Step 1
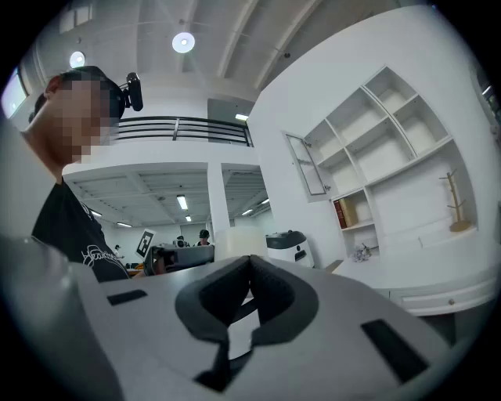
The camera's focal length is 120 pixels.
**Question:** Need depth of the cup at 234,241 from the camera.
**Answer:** 0.16 meters

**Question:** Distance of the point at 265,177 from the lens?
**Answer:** 2.08 meters

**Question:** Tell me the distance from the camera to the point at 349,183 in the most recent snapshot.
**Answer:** 0.87 meters

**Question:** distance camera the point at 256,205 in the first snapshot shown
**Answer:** 4.72 meters

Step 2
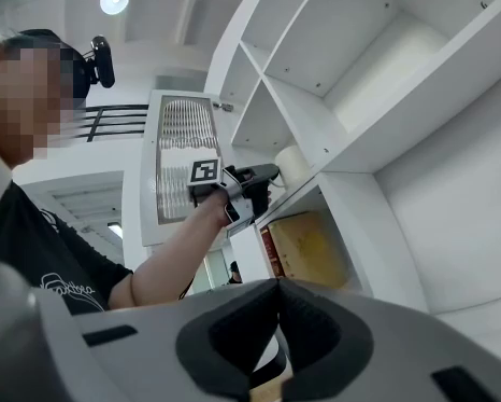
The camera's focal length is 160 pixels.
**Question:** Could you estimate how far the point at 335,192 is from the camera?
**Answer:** 0.24 meters

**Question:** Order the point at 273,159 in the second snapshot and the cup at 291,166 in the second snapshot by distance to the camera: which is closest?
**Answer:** the cup at 291,166 in the second snapshot

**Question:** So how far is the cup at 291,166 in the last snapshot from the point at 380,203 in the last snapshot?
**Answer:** 0.22 meters

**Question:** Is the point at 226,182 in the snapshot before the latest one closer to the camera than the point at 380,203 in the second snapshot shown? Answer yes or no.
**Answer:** no

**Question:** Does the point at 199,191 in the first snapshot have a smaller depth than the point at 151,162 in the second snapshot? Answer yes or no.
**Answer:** no

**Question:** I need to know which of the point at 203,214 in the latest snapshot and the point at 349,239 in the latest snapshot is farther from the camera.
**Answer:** the point at 203,214 in the latest snapshot

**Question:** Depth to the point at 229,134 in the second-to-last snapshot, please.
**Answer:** 2.47 meters

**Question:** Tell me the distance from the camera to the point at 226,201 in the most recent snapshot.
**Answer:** 0.31 meters

